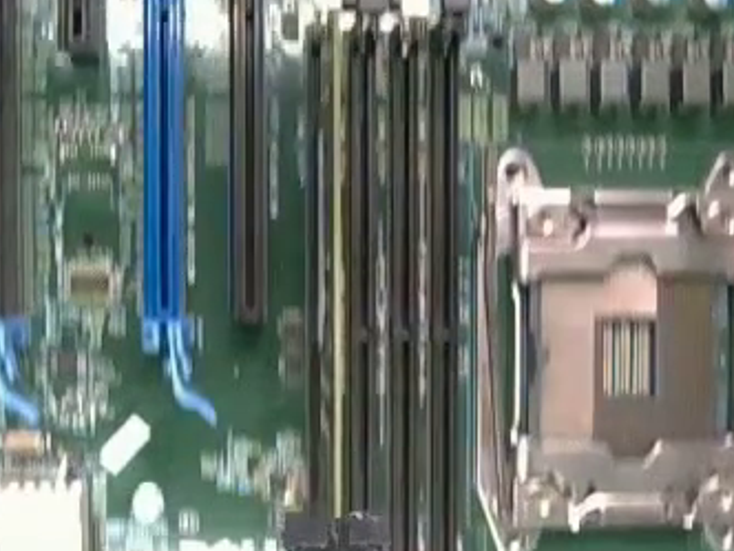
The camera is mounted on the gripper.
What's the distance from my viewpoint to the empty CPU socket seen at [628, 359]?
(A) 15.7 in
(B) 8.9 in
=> (B) 8.9 in
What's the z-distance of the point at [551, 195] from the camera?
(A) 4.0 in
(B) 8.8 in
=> (B) 8.8 in
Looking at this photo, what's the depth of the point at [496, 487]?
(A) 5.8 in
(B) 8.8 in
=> (B) 8.8 in
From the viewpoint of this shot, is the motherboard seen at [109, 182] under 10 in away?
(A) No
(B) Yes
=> (B) Yes
